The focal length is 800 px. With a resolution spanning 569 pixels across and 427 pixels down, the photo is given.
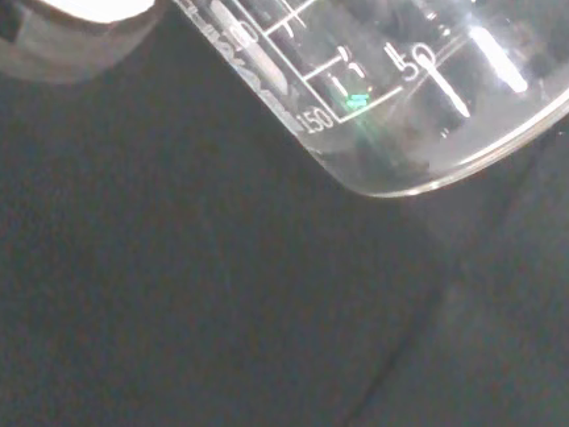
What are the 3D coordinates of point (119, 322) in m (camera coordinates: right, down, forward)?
(-0.056, 0.037, 0.268)

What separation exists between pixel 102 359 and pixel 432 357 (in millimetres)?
140

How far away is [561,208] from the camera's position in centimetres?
36.1

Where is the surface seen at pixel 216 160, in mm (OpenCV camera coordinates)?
(-24, -19, 281)

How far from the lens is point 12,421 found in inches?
9.99

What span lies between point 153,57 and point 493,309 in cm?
18.0

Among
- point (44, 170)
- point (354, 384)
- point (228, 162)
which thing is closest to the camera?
point (44, 170)

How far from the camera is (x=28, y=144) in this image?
25.0 centimetres

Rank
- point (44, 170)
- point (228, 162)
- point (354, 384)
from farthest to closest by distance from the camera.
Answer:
point (354, 384)
point (228, 162)
point (44, 170)

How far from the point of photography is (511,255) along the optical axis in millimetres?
350

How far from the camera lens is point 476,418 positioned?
0.35m

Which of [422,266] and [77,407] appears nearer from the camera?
[77,407]

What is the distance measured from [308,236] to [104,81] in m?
0.09

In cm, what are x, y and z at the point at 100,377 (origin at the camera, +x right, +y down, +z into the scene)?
(-6.2, 5.5, 26.7)

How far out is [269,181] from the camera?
0.29m

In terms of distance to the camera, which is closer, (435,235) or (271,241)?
(271,241)

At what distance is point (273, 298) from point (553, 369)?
0.485 feet

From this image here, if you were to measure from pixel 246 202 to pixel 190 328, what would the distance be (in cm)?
4.9

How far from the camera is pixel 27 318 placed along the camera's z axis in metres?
0.25

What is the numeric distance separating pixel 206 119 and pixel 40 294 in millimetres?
81

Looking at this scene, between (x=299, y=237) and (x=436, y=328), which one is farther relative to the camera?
(x=436, y=328)

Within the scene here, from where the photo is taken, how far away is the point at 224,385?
0.29 metres

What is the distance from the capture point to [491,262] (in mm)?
345
